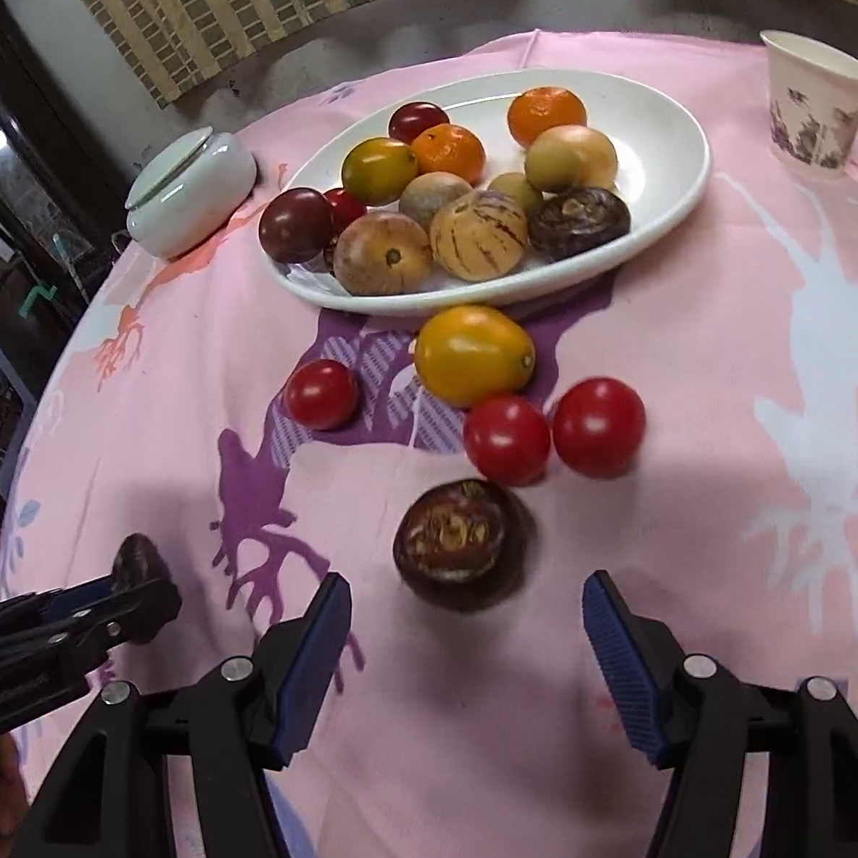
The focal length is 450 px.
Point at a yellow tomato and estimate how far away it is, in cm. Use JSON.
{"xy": [473, 354], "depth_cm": 14.4}
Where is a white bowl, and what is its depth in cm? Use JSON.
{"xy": [191, 187], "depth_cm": 26.5}
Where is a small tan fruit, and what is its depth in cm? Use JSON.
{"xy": [384, 249], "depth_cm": 16.0}
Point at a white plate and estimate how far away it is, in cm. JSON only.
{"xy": [662, 148], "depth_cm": 18.3}
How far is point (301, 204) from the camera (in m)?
0.178
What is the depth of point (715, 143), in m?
0.189
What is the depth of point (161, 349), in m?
0.259
